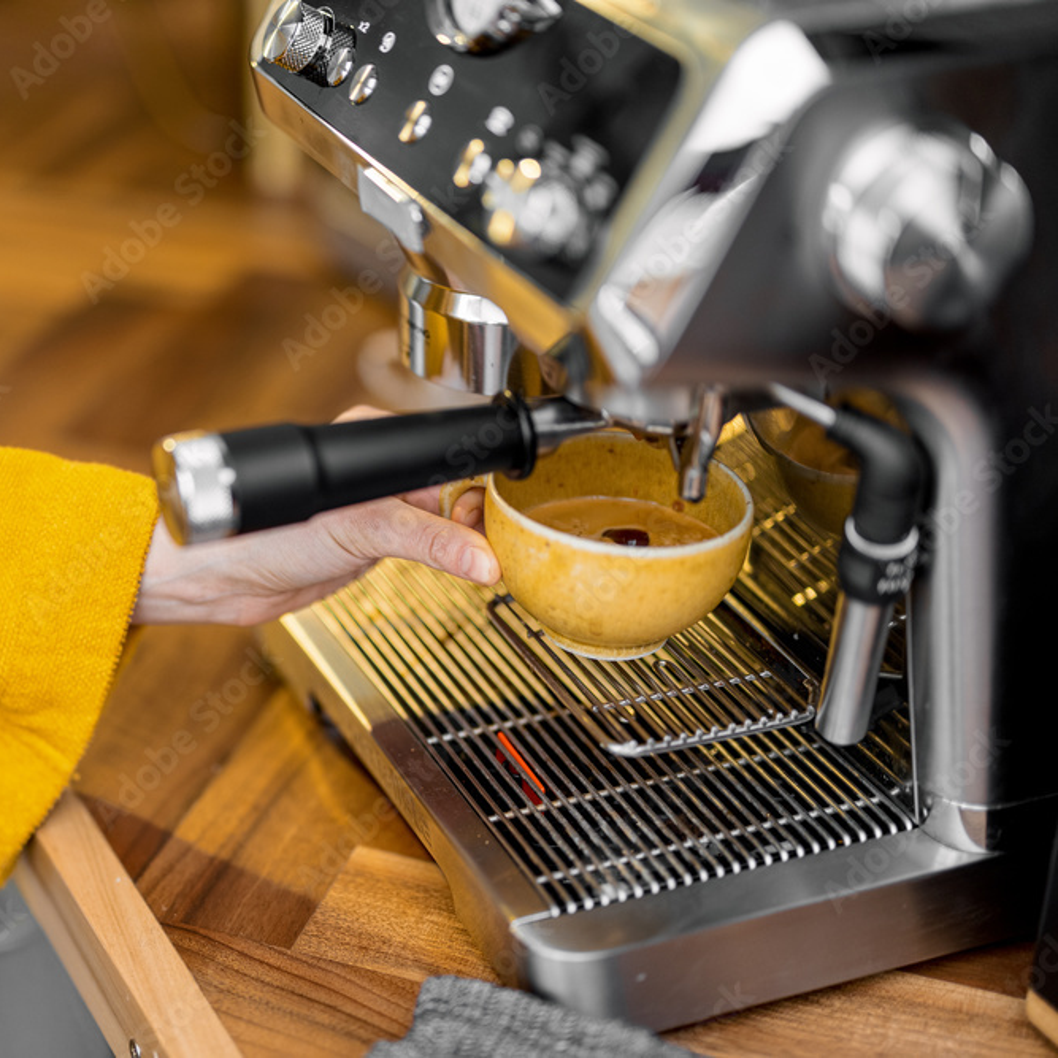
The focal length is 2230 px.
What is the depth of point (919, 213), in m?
0.794
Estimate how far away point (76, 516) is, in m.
1.086
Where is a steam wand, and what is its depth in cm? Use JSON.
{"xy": [865, 559], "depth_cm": 87.0}
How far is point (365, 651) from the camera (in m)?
1.111
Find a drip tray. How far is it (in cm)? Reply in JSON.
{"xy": [611, 741], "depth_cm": 101.2}
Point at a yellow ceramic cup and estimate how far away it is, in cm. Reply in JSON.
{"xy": [600, 570], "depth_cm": 94.9}
